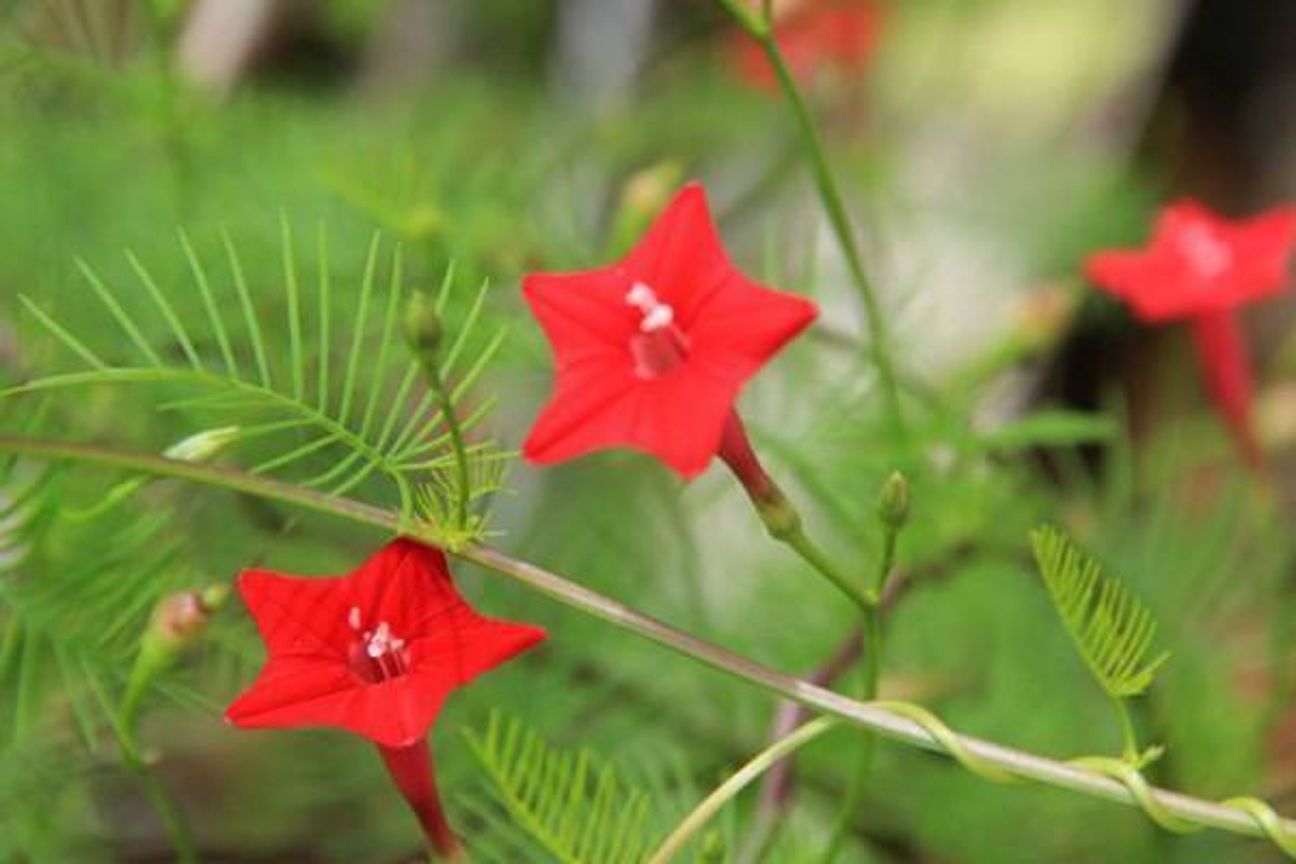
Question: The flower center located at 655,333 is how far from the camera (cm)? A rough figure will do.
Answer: 17 centimetres

